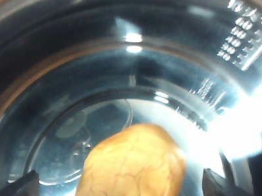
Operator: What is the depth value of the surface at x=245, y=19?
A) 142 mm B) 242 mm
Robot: A
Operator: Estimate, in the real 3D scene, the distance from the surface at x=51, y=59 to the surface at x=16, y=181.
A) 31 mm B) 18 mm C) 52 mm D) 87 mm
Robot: D
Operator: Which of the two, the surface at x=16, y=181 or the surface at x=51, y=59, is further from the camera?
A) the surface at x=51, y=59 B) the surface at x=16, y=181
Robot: A
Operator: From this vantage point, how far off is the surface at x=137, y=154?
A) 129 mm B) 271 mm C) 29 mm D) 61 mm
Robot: A
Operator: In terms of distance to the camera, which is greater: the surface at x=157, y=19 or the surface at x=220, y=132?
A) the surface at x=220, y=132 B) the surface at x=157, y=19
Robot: A
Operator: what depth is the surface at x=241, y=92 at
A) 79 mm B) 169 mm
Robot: B
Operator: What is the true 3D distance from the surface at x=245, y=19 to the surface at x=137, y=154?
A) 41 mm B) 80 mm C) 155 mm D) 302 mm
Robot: B
